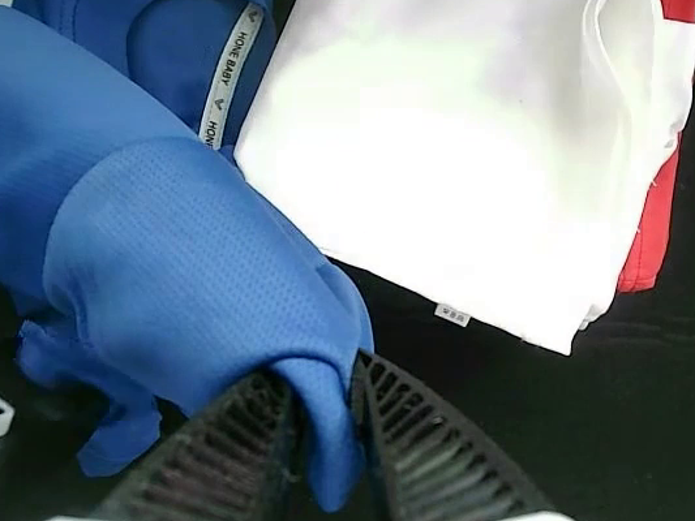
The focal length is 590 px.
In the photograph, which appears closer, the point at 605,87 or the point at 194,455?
the point at 194,455

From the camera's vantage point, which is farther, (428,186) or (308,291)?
(428,186)

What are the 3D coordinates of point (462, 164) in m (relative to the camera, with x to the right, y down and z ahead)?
(0.047, -0.039, 0.242)

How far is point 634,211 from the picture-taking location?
0.755 feet

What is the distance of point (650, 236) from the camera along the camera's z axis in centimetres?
24.9

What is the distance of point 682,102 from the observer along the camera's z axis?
0.230m

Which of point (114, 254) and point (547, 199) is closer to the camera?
point (114, 254)

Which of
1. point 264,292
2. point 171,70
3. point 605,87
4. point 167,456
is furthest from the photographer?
point 171,70

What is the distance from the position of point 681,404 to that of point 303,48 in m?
0.264

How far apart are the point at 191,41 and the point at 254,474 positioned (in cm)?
24.8

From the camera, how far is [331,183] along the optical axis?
24.2cm

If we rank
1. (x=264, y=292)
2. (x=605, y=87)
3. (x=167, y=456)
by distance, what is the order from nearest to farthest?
(x=167, y=456), (x=264, y=292), (x=605, y=87)

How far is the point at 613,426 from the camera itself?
0.311 m

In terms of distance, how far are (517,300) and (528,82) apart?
88mm

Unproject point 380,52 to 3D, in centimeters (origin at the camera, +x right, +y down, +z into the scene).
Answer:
(1.4, -8.6, 24.7)

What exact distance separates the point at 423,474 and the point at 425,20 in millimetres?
207

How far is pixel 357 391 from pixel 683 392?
266 mm

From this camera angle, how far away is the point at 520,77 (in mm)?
242

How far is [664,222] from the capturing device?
0.824 ft

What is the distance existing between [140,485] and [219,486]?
1.2 cm

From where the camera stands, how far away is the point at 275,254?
13.1 centimetres

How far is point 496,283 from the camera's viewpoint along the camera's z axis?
0.781 feet

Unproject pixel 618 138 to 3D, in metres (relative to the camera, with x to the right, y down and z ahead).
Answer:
(0.103, -0.046, 0.225)
